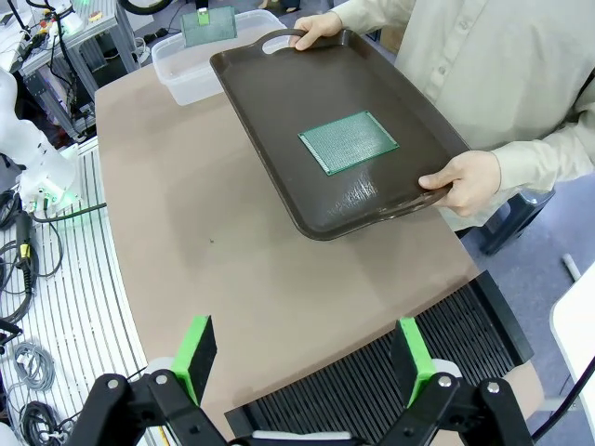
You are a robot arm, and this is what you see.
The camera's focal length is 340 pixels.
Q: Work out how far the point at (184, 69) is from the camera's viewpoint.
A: 0.807m.
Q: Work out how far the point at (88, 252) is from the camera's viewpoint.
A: 0.734m.
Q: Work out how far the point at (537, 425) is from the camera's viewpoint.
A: 1.072m.
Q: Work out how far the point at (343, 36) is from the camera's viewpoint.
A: 0.608m.
